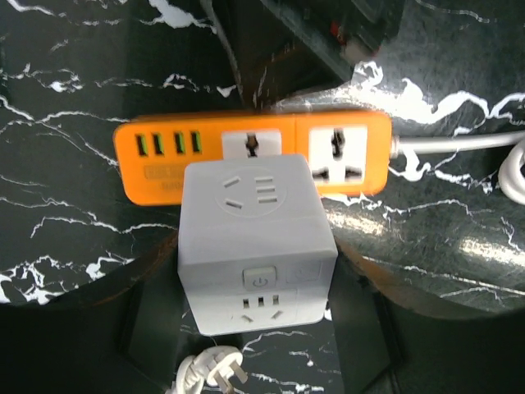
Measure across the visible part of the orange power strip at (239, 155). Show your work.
True span ≈ 15.9 cm
Endpoints: (118, 162), (389, 148)
Apparent span = √((389 - 118)² + (162 - 148)²) = 271 px
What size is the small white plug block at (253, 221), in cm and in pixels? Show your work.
True span ≈ 7.7 cm
Endpoints: (248, 158), (264, 328)
Apparent span = √((264 - 248)² + (328 - 158)²) = 171 px
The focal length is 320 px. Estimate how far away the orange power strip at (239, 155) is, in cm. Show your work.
Depth = focal length · true span / apparent span = 320 · 15.9 / 271 = 18.8 cm
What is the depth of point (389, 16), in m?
0.10
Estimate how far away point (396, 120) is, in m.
0.21
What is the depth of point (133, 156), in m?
0.18
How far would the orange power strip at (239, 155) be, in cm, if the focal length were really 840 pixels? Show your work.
Depth = focal length · true span / apparent span = 840 · 15.9 / 271 = 49.3 cm
